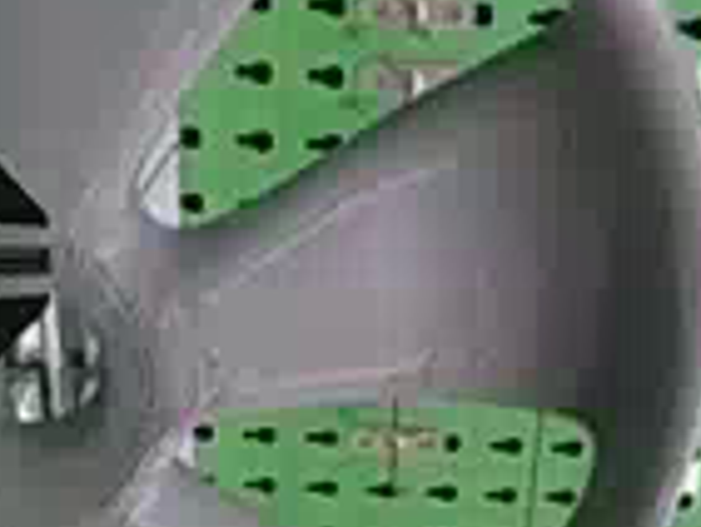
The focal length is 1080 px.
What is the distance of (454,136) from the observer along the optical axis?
8.63 inches

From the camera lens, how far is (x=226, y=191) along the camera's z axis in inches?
31.14

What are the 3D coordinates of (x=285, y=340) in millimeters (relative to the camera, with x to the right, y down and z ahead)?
(-13, 16, 224)

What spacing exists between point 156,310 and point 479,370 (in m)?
0.07

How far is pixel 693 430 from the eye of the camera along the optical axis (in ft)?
0.73

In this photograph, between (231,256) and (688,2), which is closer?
(231,256)

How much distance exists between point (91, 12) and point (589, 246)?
109mm

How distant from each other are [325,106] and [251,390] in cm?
55.1

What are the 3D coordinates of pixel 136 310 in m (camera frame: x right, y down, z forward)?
(-0.039, 0.009, 0.207)

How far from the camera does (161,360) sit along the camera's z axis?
21.0 centimetres

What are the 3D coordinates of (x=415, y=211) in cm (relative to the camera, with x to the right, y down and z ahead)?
(1.4, -1.1, 22.3)

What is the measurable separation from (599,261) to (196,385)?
0.09m

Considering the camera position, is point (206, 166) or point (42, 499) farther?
point (206, 166)

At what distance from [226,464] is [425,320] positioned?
693 millimetres

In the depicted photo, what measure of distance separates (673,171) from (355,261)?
2.64 inches

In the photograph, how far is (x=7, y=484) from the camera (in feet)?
0.78

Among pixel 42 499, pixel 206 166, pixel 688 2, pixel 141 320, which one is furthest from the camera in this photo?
pixel 206 166

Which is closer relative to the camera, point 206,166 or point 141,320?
point 141,320

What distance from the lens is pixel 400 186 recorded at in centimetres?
22.0

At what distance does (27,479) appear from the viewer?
234 mm

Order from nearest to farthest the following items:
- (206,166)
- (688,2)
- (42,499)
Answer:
(42,499) < (688,2) < (206,166)

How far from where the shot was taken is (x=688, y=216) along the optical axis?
20.3 centimetres

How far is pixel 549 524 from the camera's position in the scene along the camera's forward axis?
89.8 cm
